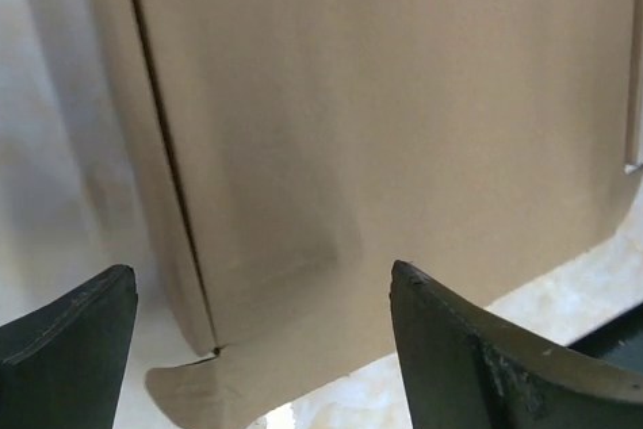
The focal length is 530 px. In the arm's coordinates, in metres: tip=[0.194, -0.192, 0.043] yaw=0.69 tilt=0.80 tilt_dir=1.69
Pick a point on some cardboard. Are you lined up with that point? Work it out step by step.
Cardboard: at (368, 73)
Where the gripper would land, going straight down: (241, 265)
Error right in the picture ≈ 0.047 m
Error up in the picture ≈ 0.057 m
Picture right, in the arm's axes = (cos(yaw), sin(yaw)) = (cos(0.69), sin(0.69)) = (0.771, 0.637)
Picture up, in the arm's axes = (-sin(yaw), cos(yaw)) = (-0.637, 0.771)
Move = error right * picture right + error up * picture up = 0.047 * (0.771, 0.637) + 0.057 * (-0.637, 0.771) = (0.000, 0.074) m
Target = tip + move = (0.194, -0.192) + (0.000, 0.074) = (0.194, -0.118) m
Distance to move = sqrt(0.000^2 + 0.074^2) = 0.074 m
Lined up (within 0.02 m)? 0.074 >= 0.02, so no
